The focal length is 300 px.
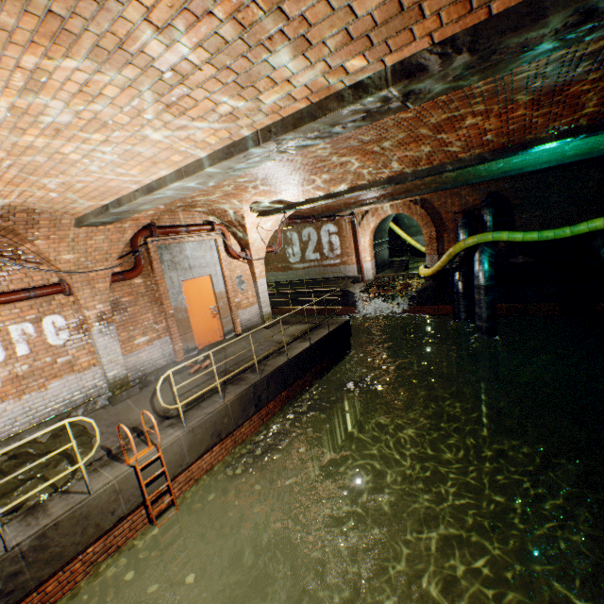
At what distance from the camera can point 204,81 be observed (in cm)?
221

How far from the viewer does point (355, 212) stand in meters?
18.0

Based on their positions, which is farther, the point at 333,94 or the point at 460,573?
the point at 460,573

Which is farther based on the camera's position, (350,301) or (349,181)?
(350,301)

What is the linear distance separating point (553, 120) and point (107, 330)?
9.47 m

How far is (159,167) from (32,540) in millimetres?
5341

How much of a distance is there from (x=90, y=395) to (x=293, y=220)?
365 inches

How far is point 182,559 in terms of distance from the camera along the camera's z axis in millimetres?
6070

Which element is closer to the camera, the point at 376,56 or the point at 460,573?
the point at 376,56

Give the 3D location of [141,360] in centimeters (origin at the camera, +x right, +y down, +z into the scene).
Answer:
(-410, 150, 769)

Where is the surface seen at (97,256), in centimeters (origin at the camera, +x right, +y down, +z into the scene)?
(-435, -97, 643)

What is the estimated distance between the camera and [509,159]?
29.0 feet

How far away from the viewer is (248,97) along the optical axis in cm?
240

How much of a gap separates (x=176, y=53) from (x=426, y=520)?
37.7ft

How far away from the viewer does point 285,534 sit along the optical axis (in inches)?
330

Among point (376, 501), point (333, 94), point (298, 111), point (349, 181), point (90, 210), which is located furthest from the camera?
point (376, 501)

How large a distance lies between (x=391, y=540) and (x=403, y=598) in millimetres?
1335

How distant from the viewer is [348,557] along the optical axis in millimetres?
8070

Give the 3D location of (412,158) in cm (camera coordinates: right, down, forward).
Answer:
(223, -290, 608)

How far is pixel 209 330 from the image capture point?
9.31 metres

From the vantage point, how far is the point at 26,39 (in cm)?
176

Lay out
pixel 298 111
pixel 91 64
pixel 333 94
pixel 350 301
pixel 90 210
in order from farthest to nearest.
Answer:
pixel 350 301 → pixel 90 210 → pixel 298 111 → pixel 333 94 → pixel 91 64

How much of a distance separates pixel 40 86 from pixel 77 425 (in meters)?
6.43
